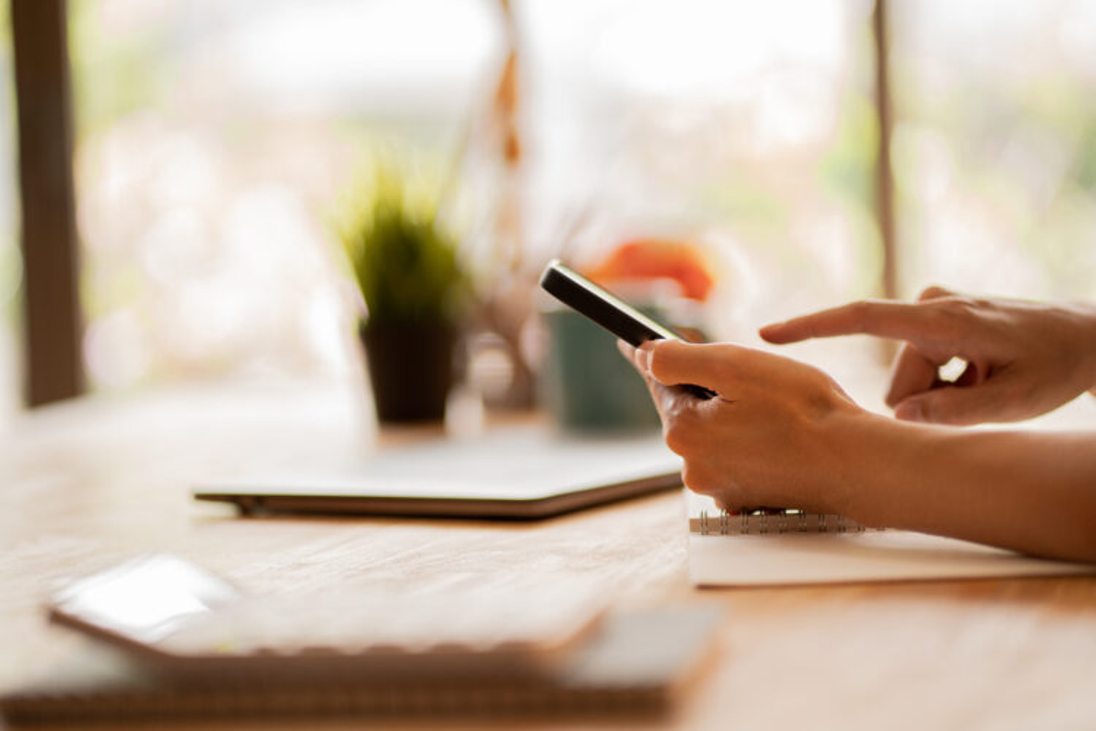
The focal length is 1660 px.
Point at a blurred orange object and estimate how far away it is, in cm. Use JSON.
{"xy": [656, 265], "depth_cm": 155.3}
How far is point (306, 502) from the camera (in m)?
1.068
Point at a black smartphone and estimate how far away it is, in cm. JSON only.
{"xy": [608, 310], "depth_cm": 96.2}
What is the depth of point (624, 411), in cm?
137.1
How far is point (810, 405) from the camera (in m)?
0.917
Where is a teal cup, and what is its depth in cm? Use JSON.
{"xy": [592, 379], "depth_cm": 137.7}
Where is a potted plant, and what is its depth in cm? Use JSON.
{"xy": [405, 294], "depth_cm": 145.3}
